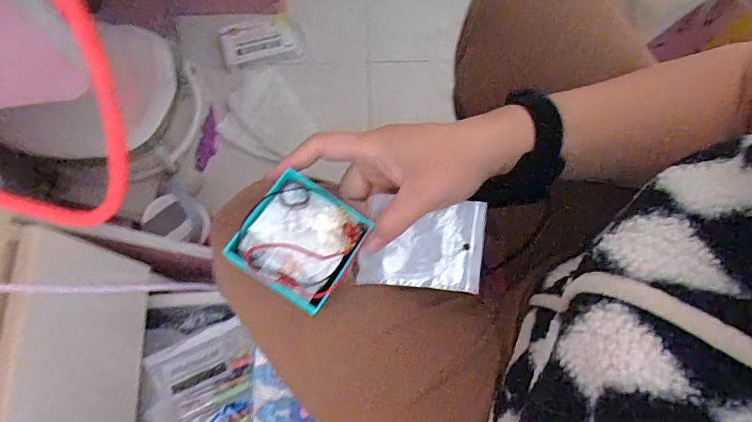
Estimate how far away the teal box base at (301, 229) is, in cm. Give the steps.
Edges: (332, 193), (268, 287)
Physical span ≈ 7.9 cm
Span in the image = √((332 - 268)² + (287 - 193)²) = 114 px
Focal length ≈ 440 px
Distance from the camera = focal length · physical span / span in the image = 440 · 7.9 / 114 = 30.5 cm
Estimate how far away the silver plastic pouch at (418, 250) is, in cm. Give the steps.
Edges: (358, 253), (481, 264)
Physical span ≈ 9.4 cm
Span in the image = √((481 - 358)² + (264 - 253)²) = 123 px
Distance from the camera = focal length · physical span / span in the image = 440 · 9.4 / 123 = 33.6 cm
